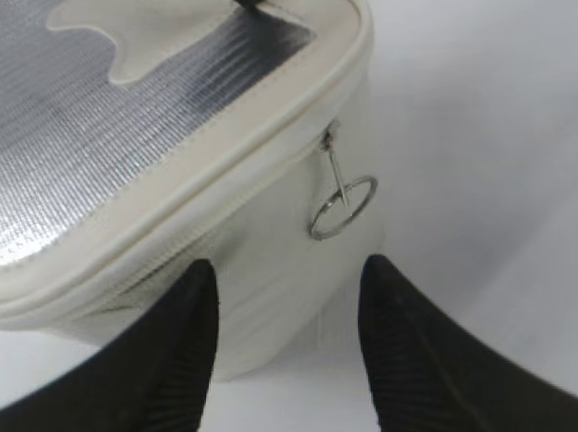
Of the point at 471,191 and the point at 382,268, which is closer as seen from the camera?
the point at 382,268

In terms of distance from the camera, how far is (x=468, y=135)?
10.60 inches

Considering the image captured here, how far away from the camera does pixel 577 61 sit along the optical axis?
27.7 centimetres

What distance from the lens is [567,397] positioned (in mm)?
65

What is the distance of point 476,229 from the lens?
24.1cm

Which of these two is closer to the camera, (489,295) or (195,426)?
(195,426)

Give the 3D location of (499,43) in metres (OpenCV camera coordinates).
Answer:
(0.136, -0.112, 0.297)

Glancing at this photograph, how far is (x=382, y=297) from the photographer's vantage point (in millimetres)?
97

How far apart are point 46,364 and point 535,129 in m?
0.298

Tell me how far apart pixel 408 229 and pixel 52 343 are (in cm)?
20.6

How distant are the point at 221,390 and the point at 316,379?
0.159 feet

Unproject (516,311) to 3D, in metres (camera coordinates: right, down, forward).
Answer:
(0.105, 0.044, 0.218)

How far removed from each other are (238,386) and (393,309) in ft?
0.541

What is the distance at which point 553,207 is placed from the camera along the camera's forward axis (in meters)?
0.237

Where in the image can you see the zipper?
(337, 171)

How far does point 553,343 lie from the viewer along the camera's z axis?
0.209 metres

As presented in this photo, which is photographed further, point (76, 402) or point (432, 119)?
point (432, 119)

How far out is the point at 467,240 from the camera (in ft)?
0.786
